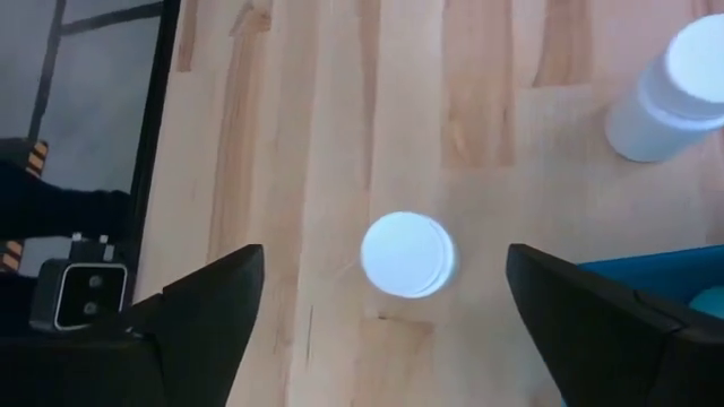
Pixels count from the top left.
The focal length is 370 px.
Input: Align with the white pill bottle near (668, 113): left or right?
Output: Right
Input: For the gripper to line up with the white pill bottle near (668, 113), what vertical move in the gripper's frame is needed?
Output: Up 3.7 centimeters
Input: Distance from the jaw tips to the white pill bottle near (668, 113) along the approach axis?
Output: Around 5.6 centimeters
